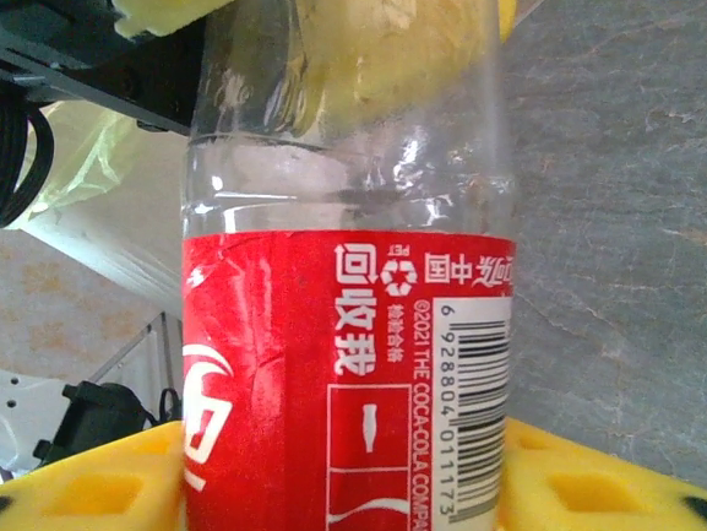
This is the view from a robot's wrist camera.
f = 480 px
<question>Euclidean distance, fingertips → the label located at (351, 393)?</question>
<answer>~3.6 centimeters</answer>
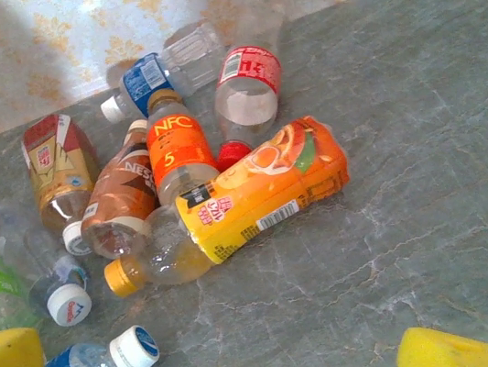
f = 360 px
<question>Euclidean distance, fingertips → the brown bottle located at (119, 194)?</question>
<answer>~23.4 centimeters</answer>
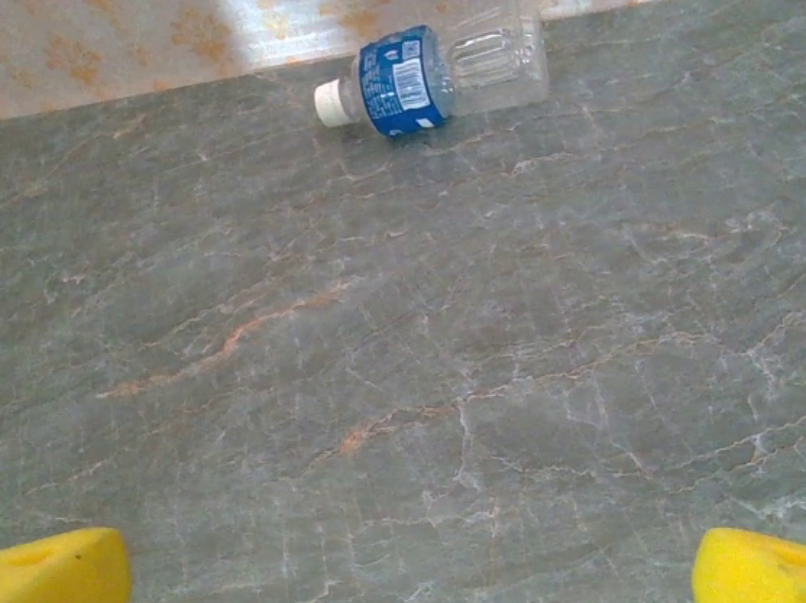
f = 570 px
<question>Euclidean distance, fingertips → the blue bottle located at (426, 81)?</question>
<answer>~33.4 centimeters</answer>
